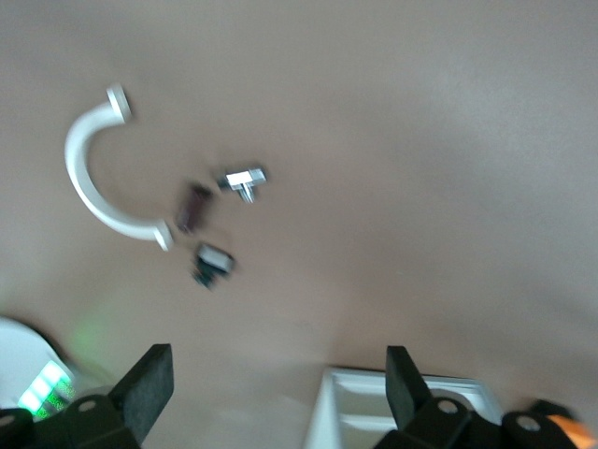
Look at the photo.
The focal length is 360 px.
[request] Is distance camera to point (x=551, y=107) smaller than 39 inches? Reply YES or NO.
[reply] YES
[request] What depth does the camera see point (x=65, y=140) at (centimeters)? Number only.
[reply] 44.0
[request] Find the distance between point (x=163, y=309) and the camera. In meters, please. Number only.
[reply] 0.573
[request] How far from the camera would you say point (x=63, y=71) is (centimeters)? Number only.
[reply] 40.1
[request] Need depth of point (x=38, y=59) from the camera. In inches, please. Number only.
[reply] 15.6
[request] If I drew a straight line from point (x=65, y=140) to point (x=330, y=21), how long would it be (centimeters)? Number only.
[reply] 34.3
